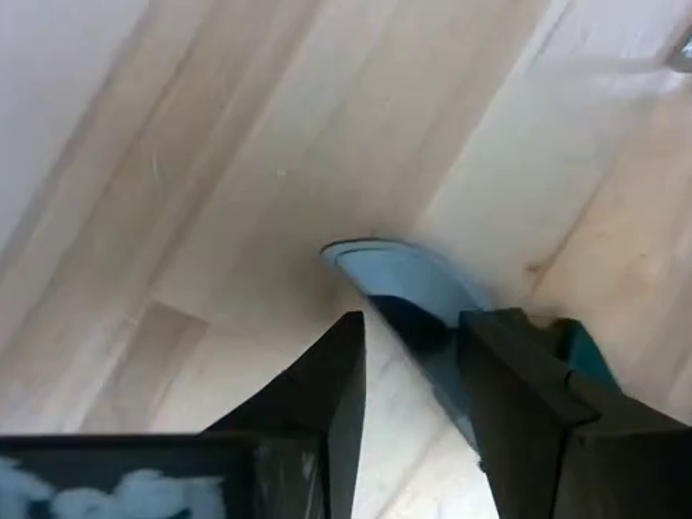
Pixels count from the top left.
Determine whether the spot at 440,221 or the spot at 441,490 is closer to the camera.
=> the spot at 440,221
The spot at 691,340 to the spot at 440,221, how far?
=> approximately 12.1 centimeters
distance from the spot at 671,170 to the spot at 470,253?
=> approximately 7.4 centimeters
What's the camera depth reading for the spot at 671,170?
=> approximately 13.7 centimeters
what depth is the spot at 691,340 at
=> approximately 16.4 centimeters
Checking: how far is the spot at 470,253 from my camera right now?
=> approximately 12.1 centimeters
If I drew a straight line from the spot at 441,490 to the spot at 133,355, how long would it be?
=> approximately 9.8 centimeters
